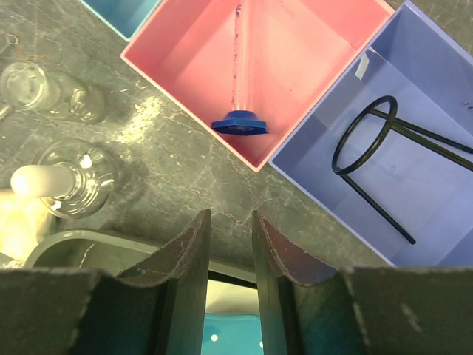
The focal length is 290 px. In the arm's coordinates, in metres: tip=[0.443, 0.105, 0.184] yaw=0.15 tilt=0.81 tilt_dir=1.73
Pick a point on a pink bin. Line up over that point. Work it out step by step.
Pink bin: at (306, 41)
Where the gripper would land: (234, 188)
Offset right in the image ≈ 0.076 m
Offset up in the image ≈ 0.153 m
Image right, in the arm's axes = (cos(yaw), sin(yaw)) = (cos(0.15), sin(0.15)) = (0.989, 0.149)
Image up, in the arm's axes = (-sin(yaw), cos(yaw)) = (-0.149, 0.989)
Move = offset right × image right + offset up × image up = 0.076 × (0.989, 0.149) + 0.153 × (-0.149, 0.989) = (0.052, 0.163) m
Target = tip + move = (0.443, 0.105) + (0.052, 0.163) = (0.495, 0.268) m
Length of the move = √(0.052² + 0.163²) = 0.171 m
Lined up to begin with (within 0.02 m)? 0.171 ≥ 0.02, so no
